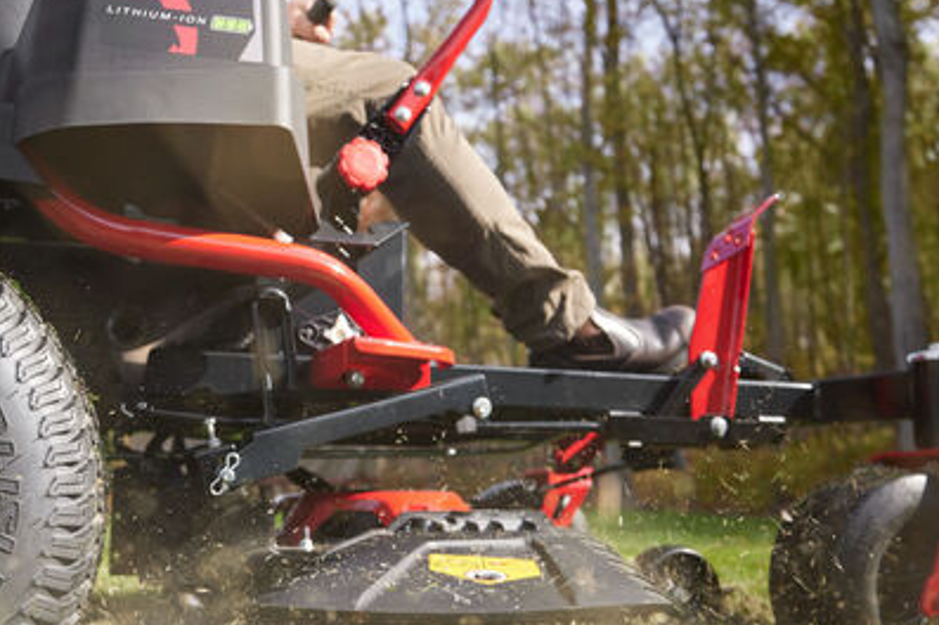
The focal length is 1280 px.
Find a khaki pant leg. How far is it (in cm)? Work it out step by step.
Position in the image: (445, 195)
Edge pixels: (296, 39), (573, 332)
Apparent span = sqrt((573 - 296)**2 + (332 - 39)**2) = 403 px
True span ~ 45.8 cm
Depth = focal length * true span / apparent span = 1280 * 45.8 / 403 = 145.5 cm
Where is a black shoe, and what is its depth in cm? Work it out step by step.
Position in the image: (623, 344)
Edge pixels: (528, 361), (689, 332)
Apparent span = sqrt((689 - 528)**2 + (361 - 332)**2) = 164 px
True span ~ 19.4 cm
Depth = focal length * true span / apparent span = 1280 * 19.4 / 164 = 151.4 cm
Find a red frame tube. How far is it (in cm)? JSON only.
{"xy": [211, 249], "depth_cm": 122.6}
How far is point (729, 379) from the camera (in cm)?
154.0
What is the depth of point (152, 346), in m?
1.358
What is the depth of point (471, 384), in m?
1.373
